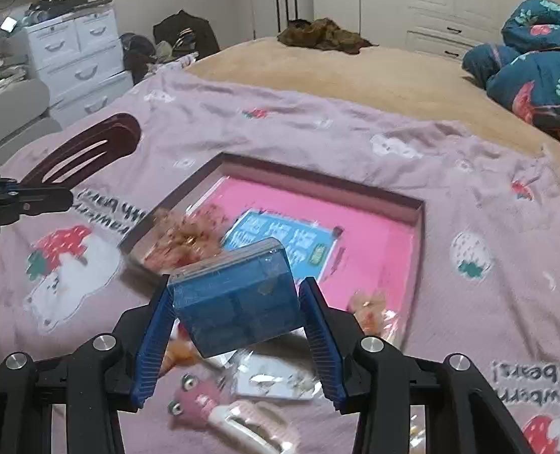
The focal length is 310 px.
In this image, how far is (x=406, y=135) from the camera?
0.536 m

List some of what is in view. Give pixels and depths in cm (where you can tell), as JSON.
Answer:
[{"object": "pink box", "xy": [387, 240], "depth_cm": 36.9}, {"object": "clip", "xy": [90, 152], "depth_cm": 18.0}, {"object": "small blue clear plastic box", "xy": [236, 297]}]

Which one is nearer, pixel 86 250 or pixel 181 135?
pixel 86 250

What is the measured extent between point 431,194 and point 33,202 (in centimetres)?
47.5

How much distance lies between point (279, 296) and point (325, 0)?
2744 millimetres

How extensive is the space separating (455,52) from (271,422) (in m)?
2.730

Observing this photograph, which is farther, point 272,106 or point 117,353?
point 272,106

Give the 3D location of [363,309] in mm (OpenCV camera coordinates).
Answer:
(78, 76, 273)

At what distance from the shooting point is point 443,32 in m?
1.856

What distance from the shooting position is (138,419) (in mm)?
205

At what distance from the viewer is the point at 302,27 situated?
4.073 ft

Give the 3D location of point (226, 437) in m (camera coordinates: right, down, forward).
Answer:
(-0.036, 0.170, 0.204)

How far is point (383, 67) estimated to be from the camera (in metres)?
1.037

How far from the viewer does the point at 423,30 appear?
1.922 m

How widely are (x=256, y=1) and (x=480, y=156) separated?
3.267 metres

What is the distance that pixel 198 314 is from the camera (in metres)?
0.097

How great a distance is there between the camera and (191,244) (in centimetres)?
33.0

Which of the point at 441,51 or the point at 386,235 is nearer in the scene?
the point at 386,235
